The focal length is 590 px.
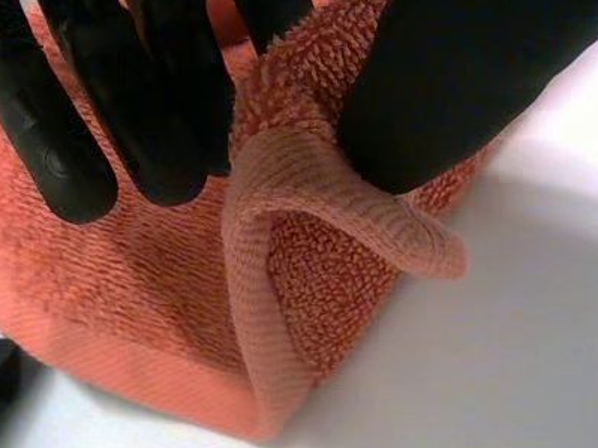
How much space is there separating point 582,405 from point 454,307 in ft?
0.100

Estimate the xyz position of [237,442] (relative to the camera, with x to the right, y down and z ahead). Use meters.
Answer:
(-0.015, 0.053, 0.142)

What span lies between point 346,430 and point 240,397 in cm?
2.7

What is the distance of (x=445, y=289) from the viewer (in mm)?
137

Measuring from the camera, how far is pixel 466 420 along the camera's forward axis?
0.121 meters

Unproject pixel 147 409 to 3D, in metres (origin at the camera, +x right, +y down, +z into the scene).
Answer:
(-0.043, 0.053, 0.164)

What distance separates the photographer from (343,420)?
0.131 m

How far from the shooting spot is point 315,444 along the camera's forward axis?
13.2cm

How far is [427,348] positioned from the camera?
5.19 inches

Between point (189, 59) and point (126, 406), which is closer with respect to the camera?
point (189, 59)

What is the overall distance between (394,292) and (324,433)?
0.118 ft

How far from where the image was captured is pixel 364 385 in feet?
0.437

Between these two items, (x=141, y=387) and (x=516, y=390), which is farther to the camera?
(x=141, y=387)

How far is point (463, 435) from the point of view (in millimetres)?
120

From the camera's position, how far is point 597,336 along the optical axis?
0.396 feet

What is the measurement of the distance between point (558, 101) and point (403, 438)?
8.9cm

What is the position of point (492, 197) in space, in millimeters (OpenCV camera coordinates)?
(45, -6, 144)

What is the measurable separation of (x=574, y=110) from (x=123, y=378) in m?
0.132

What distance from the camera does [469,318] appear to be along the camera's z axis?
132 mm
